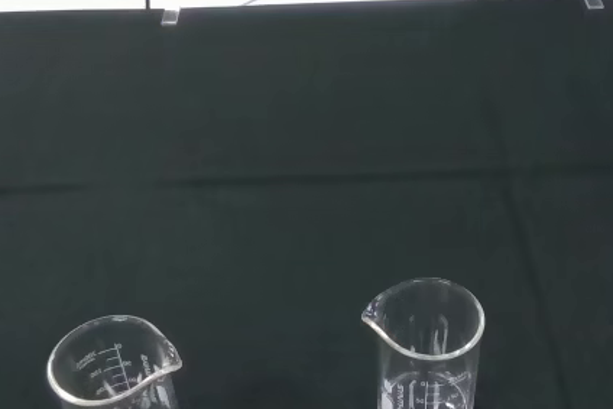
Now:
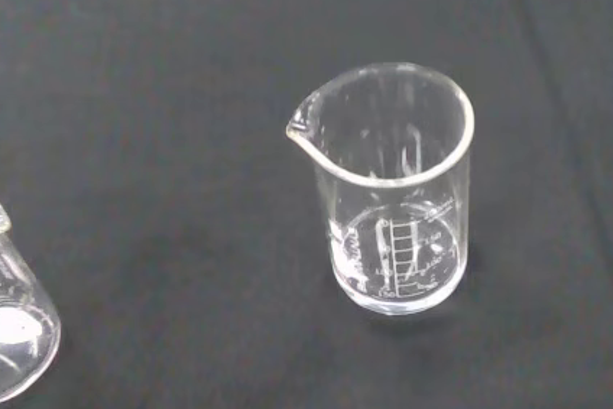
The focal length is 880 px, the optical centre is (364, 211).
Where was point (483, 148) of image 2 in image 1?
[489, 337]
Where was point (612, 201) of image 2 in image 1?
[575, 382]
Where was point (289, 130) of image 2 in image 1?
[364, 317]
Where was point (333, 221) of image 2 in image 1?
[385, 379]
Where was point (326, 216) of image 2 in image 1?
[380, 375]
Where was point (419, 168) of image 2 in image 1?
[445, 346]
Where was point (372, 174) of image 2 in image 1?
[412, 348]
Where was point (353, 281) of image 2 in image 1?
out of view
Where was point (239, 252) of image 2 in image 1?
[311, 396]
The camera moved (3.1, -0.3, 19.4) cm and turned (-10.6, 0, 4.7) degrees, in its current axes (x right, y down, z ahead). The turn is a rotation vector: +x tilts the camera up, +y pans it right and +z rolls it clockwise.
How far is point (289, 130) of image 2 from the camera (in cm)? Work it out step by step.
Same point in image 1: (364, 317)
Lens distortion: small
With the camera's turn undone = (364, 317) rotated by (10.6, 0, -4.7) degrees = (366, 153)
Disparity in x = 366 − 289 = 77 px
Pixels from centre = 366 − 364 = 2 px
Depth = (focal length × move right − pixels from centre × move ahead) / disparity = (880 × 3.1 − 2 × 19.4) / 77 = (2728 − 38.8) / 77 = 2689.2 / 77 = 34.9 cm
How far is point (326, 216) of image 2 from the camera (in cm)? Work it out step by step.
Same point in image 1: (380, 375)
Lens distortion: small
With the camera's turn undone = (380, 375) rotated by (10.6, 0, -4.7) degrees = (386, 209)
Disparity in x = 386 − 326 = 60 px
Pixels from centre = 386 − 364 = 22 px
Depth = (focal length × move right − pixels from centre × move ahead) / disparity = (880 × 3.1 − 22 × 19.4) / 60 = (2728 − 426.8) / 60 = 2301.2 / 60 = 38.4 cm
